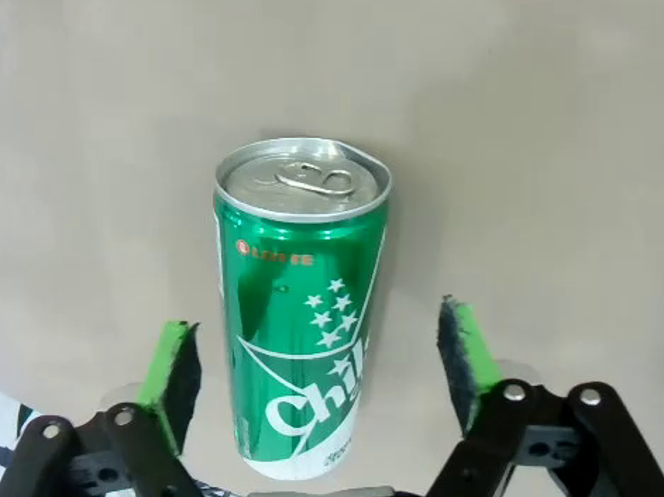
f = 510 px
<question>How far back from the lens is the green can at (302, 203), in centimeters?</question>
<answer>Its depth is about 14.2 cm.</answer>
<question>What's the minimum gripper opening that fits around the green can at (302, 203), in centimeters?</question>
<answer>The green can at (302, 203): about 4.7 cm.</answer>
